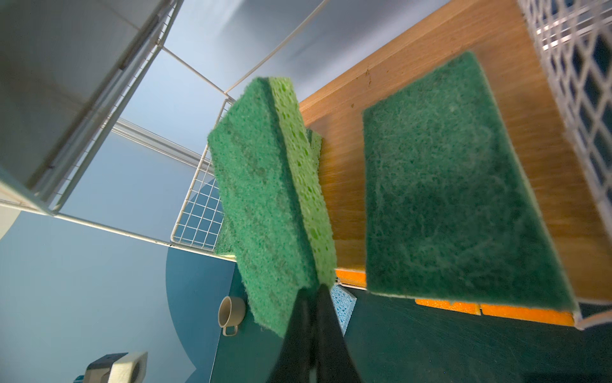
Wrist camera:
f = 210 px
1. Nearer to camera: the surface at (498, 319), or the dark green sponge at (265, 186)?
dark green sponge at (265, 186)
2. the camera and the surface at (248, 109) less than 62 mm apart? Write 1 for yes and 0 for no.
0
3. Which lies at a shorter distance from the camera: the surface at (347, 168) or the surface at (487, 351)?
surface at (347, 168)
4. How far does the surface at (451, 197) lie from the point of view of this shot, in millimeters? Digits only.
104
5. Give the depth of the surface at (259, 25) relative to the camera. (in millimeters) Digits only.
343
